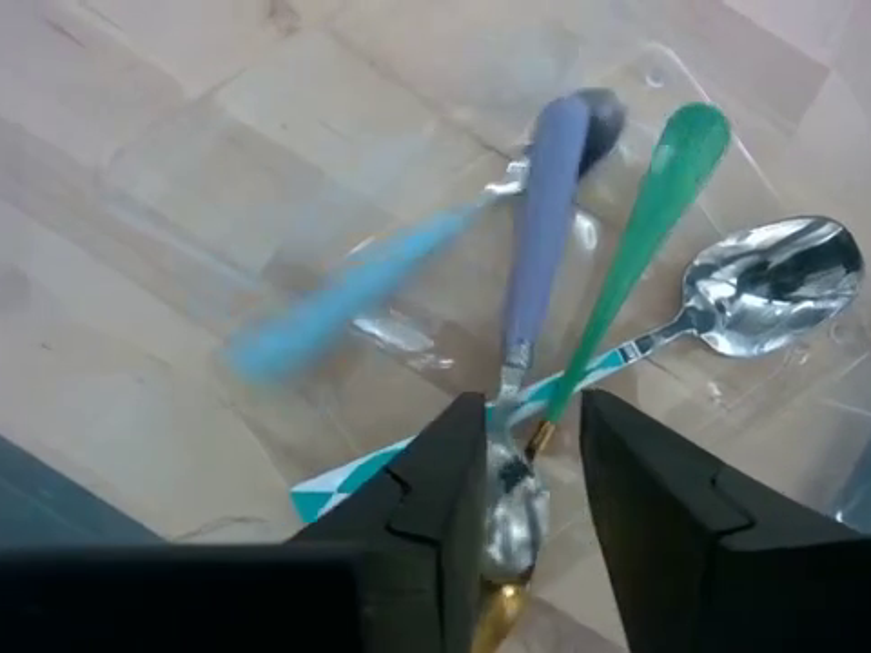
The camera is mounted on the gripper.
Does nudging the purple-handled spoon located at (545, 216) on its right side, as the camera sees it, move it closer or farther, relative to the metal spoon located at (773, 282)?
(A) closer
(B) farther
Answer: B
To make space for a caption beside the purple-handled spoon located at (545, 216), away from the metal spoon located at (773, 282), should the image be padded on the left or right edge?
(A) right
(B) left
Answer: B
Which side of the green-handled spoon located at (648, 216) would you tap to send it away from the middle of the picture, left or right?
(A) left
(B) right
Answer: A
